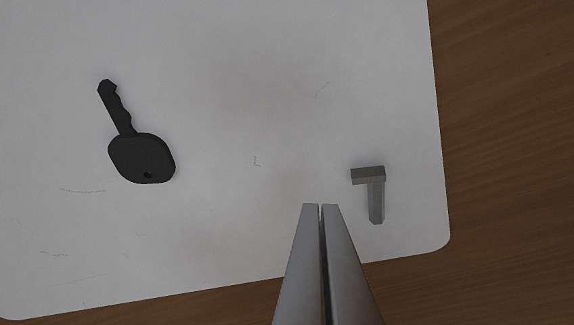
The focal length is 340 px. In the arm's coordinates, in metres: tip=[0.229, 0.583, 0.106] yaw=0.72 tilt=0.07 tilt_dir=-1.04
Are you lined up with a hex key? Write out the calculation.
Hex key: at (373, 189)
Going straight down, the gripper lands at: (315, 123)
Offset right in the image ≈ 0.027 m
Offset up in the image ≈ -0.029 m
Image right, in the arm's axes = (cos(yaw), sin(yaw)) = (cos(0.72), sin(0.72)) = (0.752, 0.659)
Image up, in the arm's axes = (-sin(yaw), cos(yaw)) = (-0.659, 0.752)
Move = offset right · image right + offset up · image up = 0.027 · (0.752, 0.659) + (-0.029) · (-0.659, 0.752) = (0.039, -0.004) m
Target = tip + move = (0.229, 0.583) + (0.039, -0.004) = (0.268, 0.579) m
Distance to move = √(0.039² + (-0.004)²) = 0.039 m
Lined up (within 0.02 m)? 0.039 ≥ 0.02, so no
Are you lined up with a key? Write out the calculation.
Key: at (134, 145)
Going straight down, the gripper lands at: (315, 123)
Offset right in the image ≈ -0.077 m
Offset up in the image ≈ -0.010 m
Image right, in the arm's axes = (cos(yaw), sin(yaw)) = (cos(0.72), sin(0.72)) = (0.752, 0.659)
Image up, in the arm's axes = (-sin(yaw), cos(yaw)) = (-0.659, 0.752)
Move = offset right · image right + offset up · image up = -0.077 · (0.752, 0.659) + (-0.010) · (-0.659, 0.752) = (-0.051, -0.058) m
Target = tip + move = (0.229, 0.583) + (-0.051, -0.058) = (0.178, 0.525) m
Distance to move = √((-0.051)² + (-0.058)²) = 0.077 m
Lined up (within 0.02 m)? 0.077 ≥ 0.02, so no
